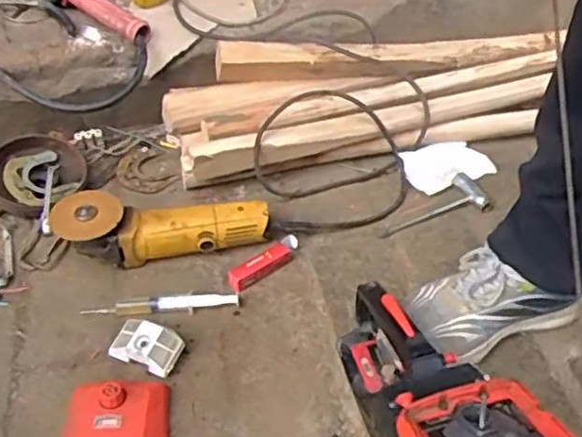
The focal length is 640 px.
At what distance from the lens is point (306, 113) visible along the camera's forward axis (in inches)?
39.09

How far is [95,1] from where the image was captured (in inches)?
41.93

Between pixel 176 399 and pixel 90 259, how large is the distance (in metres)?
0.27

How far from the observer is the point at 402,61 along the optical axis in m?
1.08

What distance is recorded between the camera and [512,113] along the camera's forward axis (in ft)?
3.52

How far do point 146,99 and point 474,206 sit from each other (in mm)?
582

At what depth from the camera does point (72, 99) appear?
1022 millimetres

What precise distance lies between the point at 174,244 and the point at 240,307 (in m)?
0.13

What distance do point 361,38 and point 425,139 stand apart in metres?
0.20

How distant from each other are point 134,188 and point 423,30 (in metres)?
0.55

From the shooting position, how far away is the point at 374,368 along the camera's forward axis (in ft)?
2.42

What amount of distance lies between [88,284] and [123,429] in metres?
0.26

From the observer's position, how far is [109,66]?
1.06 m

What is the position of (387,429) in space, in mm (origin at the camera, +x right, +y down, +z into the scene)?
(92, 203, 609)

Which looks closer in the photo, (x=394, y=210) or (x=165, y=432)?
(x=165, y=432)

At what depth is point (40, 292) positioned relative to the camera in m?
0.87

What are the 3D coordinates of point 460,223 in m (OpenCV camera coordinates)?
(0.243, 0.008, 0.934)

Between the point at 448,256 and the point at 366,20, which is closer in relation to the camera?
the point at 448,256

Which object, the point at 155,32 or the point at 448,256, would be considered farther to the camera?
the point at 155,32

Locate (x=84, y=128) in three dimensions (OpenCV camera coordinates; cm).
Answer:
(-34.9, -15.0, 107.8)

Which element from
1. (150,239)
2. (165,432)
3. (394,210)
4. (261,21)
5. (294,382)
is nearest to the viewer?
(165,432)

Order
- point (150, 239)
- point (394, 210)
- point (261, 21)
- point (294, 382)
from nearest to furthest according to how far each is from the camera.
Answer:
point (294, 382) → point (150, 239) → point (394, 210) → point (261, 21)

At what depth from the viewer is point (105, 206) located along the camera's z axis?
85.7 cm
